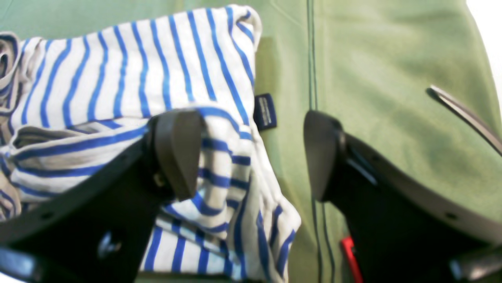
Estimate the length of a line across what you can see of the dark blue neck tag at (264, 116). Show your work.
Real size ≈ 3.2 cm
Edge pixels: (260, 94), (267, 129)
Size in the image = √((267 - 260)² + (129 - 94)²) = 36 px
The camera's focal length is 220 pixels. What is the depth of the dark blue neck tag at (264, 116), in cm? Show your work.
Depth = focal length × real size / size in the image = 220 × 3.2 / 36 = 19.6 cm
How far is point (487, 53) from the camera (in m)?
0.210
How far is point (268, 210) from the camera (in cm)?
15.1
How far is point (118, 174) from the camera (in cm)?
6.8
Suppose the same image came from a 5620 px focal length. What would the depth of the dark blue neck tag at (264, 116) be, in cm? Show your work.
Depth = focal length × real size / size in the image = 5620 × 3.2 / 36 = 499.6 cm
